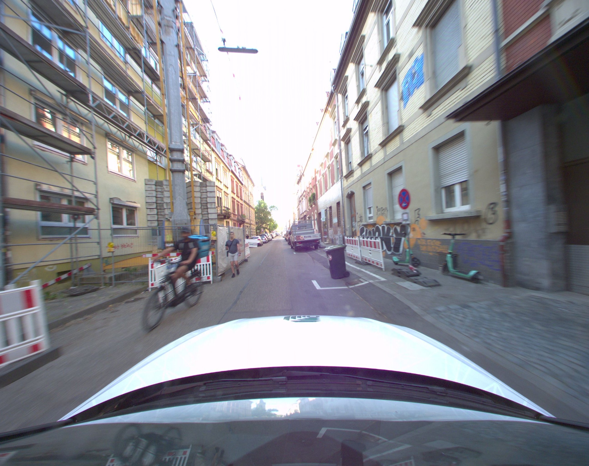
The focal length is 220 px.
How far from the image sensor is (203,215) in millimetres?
11699

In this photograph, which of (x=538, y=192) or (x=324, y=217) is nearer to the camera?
(x=538, y=192)

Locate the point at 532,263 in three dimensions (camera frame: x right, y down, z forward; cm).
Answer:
(451, 61, 424)

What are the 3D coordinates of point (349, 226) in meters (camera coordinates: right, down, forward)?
(3.69, -0.38, 16.04)

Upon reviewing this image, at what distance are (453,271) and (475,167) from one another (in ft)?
8.52

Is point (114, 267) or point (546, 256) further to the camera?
point (114, 267)

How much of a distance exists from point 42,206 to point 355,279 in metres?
8.67

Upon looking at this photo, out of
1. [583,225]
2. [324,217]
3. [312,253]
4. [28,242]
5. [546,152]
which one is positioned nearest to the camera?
[583,225]

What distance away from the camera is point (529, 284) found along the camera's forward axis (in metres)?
4.33

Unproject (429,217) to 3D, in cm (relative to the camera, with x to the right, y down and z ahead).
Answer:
(412, -43, 695)

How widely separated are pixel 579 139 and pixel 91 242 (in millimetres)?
13649

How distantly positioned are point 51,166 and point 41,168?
0.38 m

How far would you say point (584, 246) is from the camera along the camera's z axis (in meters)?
3.81

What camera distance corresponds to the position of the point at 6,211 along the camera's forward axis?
5.69 m

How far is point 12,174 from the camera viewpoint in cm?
593

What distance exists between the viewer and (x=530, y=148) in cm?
420

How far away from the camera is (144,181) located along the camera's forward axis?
1053 centimetres

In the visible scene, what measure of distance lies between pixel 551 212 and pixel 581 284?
130cm

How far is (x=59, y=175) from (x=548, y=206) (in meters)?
12.9

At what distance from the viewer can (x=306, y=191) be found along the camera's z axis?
121ft

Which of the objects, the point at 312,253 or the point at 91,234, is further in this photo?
the point at 312,253

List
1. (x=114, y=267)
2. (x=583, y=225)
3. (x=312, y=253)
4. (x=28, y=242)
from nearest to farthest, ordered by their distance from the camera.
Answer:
1. (x=583, y=225)
2. (x=28, y=242)
3. (x=114, y=267)
4. (x=312, y=253)

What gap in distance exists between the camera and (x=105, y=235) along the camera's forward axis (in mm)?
8998
